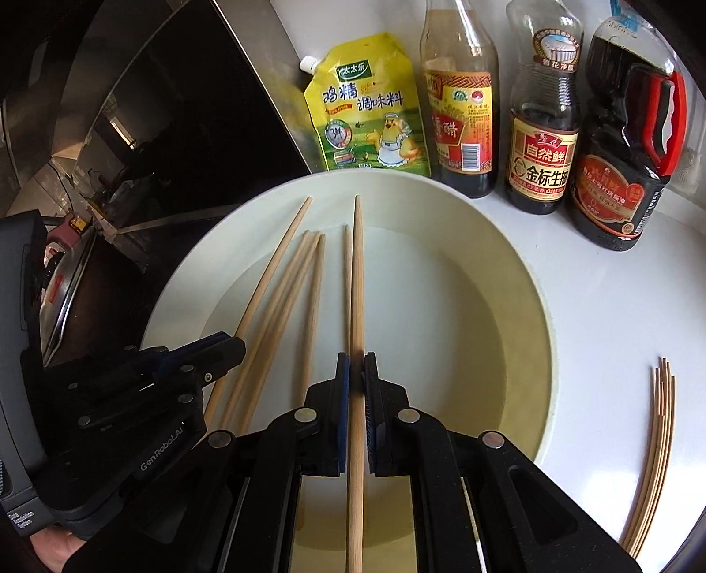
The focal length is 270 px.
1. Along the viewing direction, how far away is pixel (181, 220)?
about 44.2cm
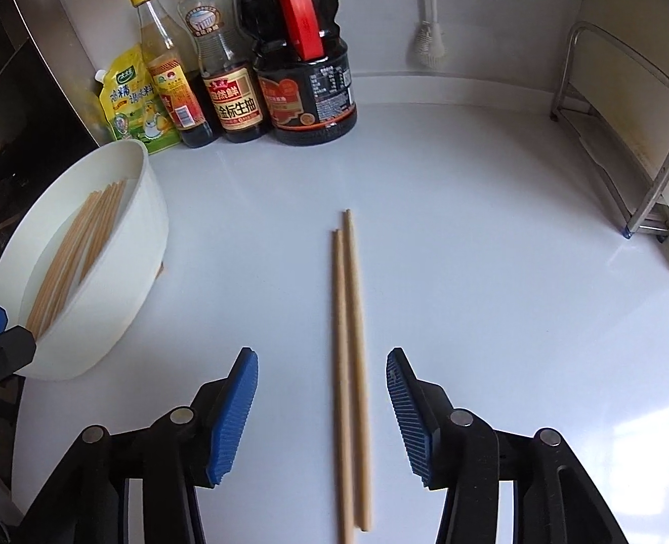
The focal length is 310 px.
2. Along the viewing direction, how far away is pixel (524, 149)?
about 28.8cm
